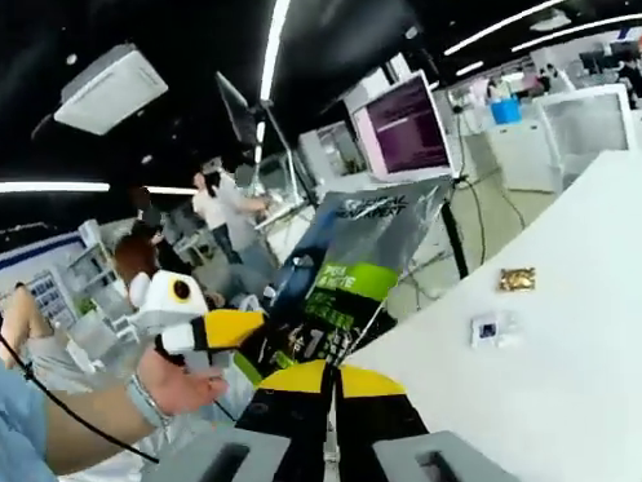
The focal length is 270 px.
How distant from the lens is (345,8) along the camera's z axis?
17.24 inches

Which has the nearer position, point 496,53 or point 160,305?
point 160,305

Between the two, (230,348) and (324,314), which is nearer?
(324,314)

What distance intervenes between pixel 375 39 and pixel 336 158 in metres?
4.416

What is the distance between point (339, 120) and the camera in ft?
15.335

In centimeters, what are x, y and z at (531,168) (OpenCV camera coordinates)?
(205.9, -71.1, 202.7)

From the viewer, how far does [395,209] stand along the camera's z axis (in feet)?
0.532

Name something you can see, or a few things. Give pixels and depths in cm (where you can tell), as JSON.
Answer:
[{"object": "big pouch", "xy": [341, 283], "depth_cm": 14.9}, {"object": "bench", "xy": [600, 303]}]

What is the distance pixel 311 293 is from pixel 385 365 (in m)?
0.240

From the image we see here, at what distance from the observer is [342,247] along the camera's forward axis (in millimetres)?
170

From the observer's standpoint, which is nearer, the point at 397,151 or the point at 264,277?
the point at 397,151

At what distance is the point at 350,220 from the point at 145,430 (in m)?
0.315

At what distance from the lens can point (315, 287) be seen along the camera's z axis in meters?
0.163

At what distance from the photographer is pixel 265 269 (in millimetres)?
1834

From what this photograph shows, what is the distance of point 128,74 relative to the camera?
149.4 centimetres

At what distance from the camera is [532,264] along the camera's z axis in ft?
1.152

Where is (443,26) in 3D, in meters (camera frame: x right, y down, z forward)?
(1.805, -3.239, 2.847)

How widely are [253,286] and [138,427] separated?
1408mm
